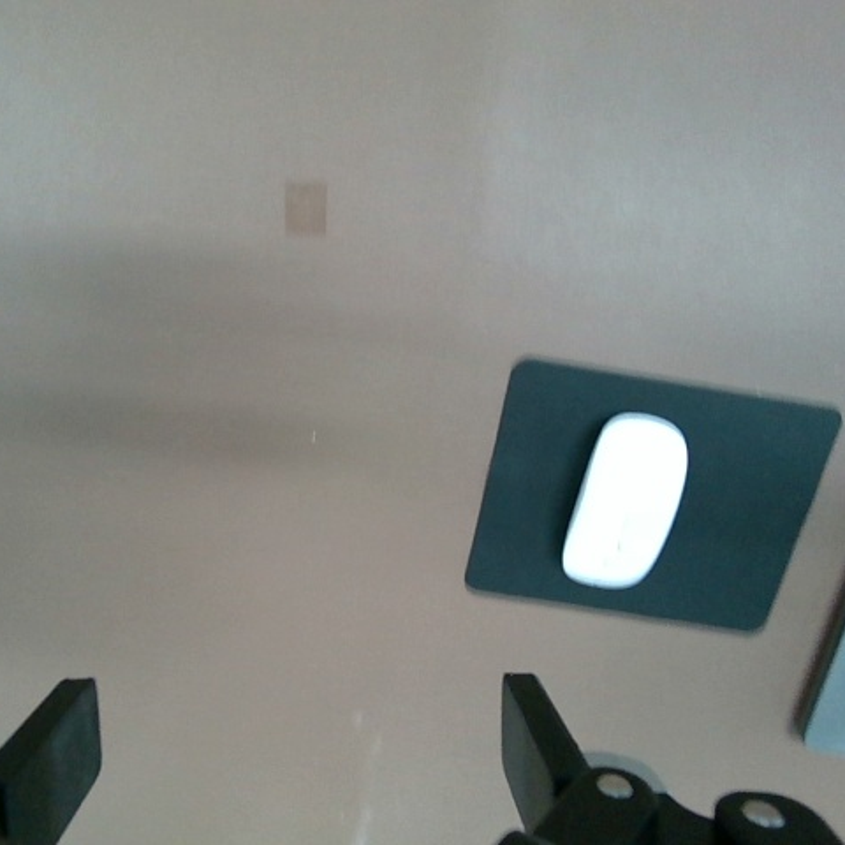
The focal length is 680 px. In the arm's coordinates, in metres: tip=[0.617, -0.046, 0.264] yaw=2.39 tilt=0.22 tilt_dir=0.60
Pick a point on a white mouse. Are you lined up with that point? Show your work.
White mouse: pixel (632, 484)
Going straight down, the gripper lands at: (350, 398)
Offset right in the picture ≈ 0.170 m
Offset up in the picture ≈ -0.049 m
Picture right, in the arm's axes = (cos(yaw), sin(yaw)) = (cos(2.39), sin(2.39)) = (-0.731, 0.683)
Picture up, in the arm's axes = (-sin(yaw), cos(yaw)) = (-0.683, -0.731)
Move = offset right × picture right + offset up × picture up = 0.170 × (-0.731, 0.683) + (-0.049) × (-0.683, -0.731) = (-0.091, 0.152) m
Goal = tip + move = (0.617, -0.046) + (-0.091, 0.152) = (0.526, 0.106) m
Distance to move = √((-0.091)² + 0.152²) = 0.177 m
Lined up (within 0.02 m)? 0.177 ≥ 0.02, so no
